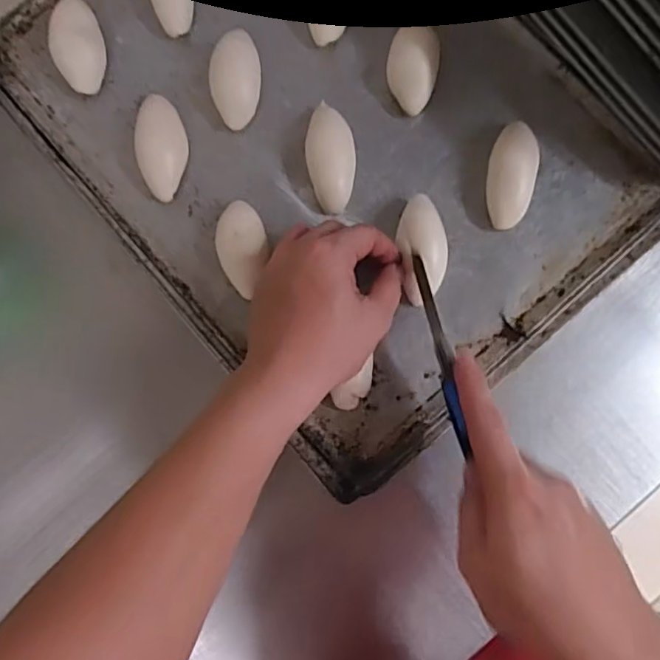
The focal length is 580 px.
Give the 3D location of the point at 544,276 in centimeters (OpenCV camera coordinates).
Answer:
(15.8, -4.0, 42.7)

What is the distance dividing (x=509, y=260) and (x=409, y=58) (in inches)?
6.70

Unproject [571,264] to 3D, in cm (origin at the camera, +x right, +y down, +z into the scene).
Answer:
(17.8, -4.8, 42.6)

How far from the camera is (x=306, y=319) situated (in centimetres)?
34.2

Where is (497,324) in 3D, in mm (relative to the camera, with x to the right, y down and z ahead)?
(122, -4, 422)

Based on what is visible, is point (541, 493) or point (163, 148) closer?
point (541, 493)

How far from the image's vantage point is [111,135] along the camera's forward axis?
46.0 centimetres

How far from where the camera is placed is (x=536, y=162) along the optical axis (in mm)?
426

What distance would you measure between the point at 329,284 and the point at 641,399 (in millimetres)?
267

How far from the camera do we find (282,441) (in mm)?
339

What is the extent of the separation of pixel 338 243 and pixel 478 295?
128 millimetres

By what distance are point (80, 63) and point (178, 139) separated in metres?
0.095

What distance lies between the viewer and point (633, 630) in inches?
10.78

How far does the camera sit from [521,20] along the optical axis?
441mm

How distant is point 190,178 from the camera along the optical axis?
17.85 inches

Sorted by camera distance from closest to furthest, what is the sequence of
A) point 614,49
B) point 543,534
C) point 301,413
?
point 543,534 < point 301,413 < point 614,49

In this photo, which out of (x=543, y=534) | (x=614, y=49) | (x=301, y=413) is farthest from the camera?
(x=614, y=49)

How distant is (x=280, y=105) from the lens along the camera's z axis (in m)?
0.459

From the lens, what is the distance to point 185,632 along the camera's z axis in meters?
0.299

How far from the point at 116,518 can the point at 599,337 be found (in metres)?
0.363

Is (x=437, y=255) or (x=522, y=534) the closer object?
(x=522, y=534)

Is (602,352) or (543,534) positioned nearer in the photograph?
(543,534)

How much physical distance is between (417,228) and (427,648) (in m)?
0.316
